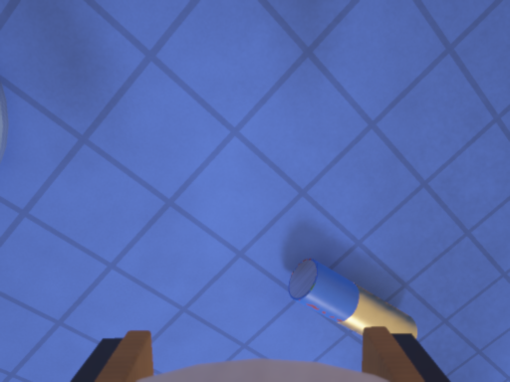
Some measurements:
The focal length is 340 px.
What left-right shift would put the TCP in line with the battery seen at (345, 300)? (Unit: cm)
4.1 centimetres right, roughly.
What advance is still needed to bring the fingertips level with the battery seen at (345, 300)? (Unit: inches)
Around 2.0 inches to go.
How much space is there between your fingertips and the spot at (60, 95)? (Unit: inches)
I estimate 4.5 inches.
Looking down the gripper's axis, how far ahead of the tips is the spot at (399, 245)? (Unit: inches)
Close to 2.8 inches.
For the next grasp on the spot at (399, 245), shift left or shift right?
Right.
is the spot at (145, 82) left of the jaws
Yep.
